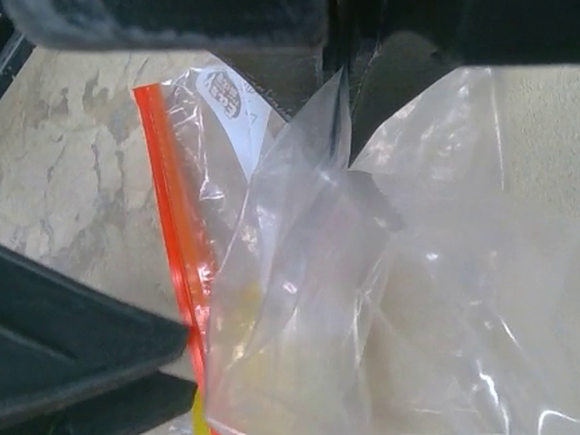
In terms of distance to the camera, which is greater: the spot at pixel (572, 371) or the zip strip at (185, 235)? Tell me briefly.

the zip strip at (185, 235)

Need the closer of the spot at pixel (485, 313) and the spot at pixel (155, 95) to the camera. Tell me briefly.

Closer: the spot at pixel (485, 313)

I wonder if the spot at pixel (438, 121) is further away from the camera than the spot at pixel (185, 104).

No.

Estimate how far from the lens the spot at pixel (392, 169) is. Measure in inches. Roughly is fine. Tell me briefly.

That's 8 in.

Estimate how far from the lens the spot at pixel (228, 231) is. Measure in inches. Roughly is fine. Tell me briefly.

It's 10 in away.

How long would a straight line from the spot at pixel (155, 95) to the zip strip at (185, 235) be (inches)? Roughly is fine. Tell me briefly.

About 3 in, straight-line.

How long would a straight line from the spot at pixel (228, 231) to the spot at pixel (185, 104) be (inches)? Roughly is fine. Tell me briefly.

Close to 3 in.

